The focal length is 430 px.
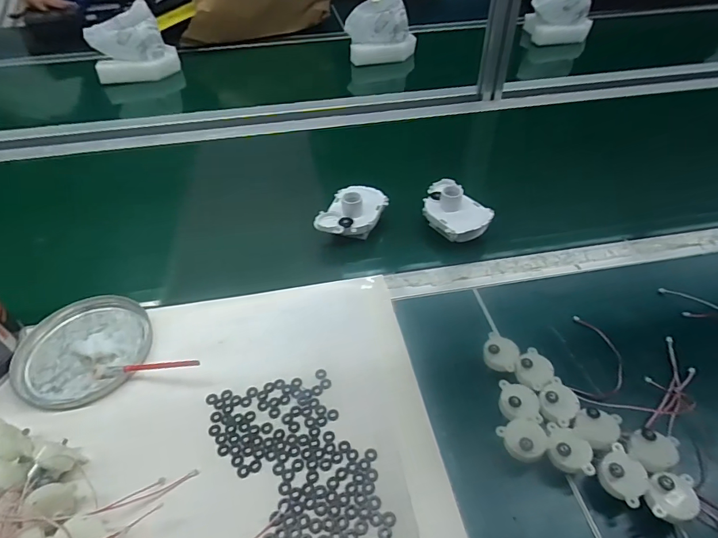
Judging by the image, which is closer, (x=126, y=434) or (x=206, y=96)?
(x=126, y=434)

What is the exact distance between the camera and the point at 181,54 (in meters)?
1.072

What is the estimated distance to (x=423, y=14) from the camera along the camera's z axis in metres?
2.151

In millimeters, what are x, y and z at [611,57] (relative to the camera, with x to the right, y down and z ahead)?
(802, -671, 1356)

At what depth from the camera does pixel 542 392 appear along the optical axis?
0.373 m

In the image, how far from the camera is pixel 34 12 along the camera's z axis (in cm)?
116.7

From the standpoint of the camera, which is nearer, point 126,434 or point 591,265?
point 126,434

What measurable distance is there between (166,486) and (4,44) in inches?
67.18

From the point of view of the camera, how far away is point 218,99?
44.38 inches

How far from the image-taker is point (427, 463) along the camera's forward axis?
35.6 centimetres

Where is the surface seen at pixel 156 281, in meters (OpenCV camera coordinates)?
(-0.255, 0.016, 0.539)

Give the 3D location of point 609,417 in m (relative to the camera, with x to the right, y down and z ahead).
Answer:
(0.209, 0.124, 0.358)

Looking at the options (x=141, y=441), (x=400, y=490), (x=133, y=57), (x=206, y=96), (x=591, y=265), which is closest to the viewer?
(x=400, y=490)

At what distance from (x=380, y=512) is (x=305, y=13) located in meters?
1.129

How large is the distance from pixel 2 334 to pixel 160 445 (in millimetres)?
202

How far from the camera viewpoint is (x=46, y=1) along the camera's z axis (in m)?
1.196

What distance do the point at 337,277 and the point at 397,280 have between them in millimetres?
73

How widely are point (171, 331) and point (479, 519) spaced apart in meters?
0.354

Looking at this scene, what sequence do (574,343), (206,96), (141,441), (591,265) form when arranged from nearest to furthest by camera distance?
1. (141,441)
2. (574,343)
3. (591,265)
4. (206,96)

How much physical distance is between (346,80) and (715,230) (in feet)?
2.943

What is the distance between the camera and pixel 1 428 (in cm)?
36.2

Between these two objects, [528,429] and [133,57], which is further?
[133,57]

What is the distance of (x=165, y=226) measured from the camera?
1.979 feet
